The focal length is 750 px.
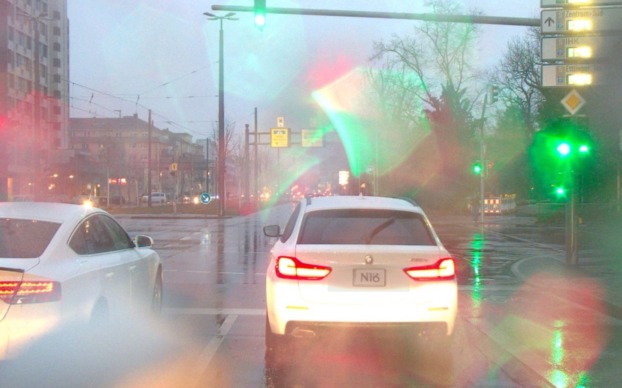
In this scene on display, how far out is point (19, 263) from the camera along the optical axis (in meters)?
5.26

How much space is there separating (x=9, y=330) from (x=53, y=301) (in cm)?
33

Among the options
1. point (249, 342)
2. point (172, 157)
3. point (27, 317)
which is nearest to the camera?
point (27, 317)

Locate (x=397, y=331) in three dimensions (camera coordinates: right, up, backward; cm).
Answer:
(74, -113, -642)

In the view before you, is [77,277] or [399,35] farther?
[399,35]

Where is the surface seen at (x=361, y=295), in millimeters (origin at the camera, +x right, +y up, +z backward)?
(435, -826, -6427)

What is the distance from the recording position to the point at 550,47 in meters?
16.2

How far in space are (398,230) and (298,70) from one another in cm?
6337

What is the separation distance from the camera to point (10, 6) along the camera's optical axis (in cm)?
1842

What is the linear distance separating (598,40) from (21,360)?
1424cm

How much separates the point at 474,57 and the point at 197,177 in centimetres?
3427

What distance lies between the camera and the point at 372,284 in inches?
251

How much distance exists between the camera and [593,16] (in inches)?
630

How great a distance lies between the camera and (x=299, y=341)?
20.7ft

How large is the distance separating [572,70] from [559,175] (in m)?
60.4

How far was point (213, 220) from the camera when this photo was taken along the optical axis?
44.8 metres

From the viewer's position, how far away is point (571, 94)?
1626 centimetres

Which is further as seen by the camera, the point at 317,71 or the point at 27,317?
the point at 317,71

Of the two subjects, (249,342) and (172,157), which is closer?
(249,342)

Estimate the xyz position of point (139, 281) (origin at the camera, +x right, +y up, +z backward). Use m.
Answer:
(-1.67, -0.82, -7.42)

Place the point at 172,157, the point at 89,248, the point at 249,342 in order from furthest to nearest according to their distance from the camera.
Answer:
1. the point at 172,157
2. the point at 249,342
3. the point at 89,248

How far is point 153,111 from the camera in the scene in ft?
158

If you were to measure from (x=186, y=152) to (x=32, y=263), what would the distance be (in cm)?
4407
